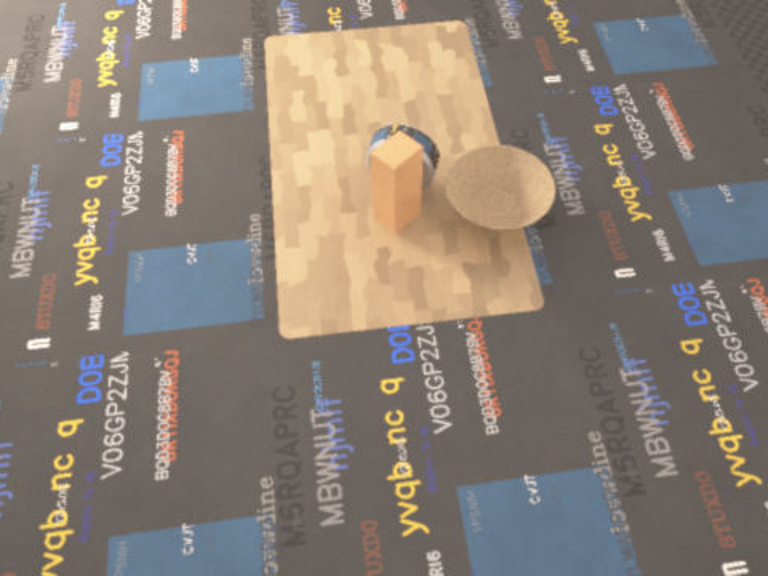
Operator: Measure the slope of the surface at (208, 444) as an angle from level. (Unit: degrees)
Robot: 0 degrees
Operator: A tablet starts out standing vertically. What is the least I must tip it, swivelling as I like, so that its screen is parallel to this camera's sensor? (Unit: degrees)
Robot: 57 degrees
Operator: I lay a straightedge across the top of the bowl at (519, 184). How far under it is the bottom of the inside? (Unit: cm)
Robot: 4.3 centimeters
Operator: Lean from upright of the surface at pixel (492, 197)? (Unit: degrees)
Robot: 88 degrees
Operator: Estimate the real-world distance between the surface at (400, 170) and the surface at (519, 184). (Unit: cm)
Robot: 18.1 centimeters
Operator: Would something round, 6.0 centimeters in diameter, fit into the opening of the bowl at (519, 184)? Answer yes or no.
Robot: yes
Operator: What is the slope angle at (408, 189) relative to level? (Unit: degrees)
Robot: 90 degrees
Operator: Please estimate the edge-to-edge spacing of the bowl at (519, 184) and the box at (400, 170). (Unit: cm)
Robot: 2.8 centimeters
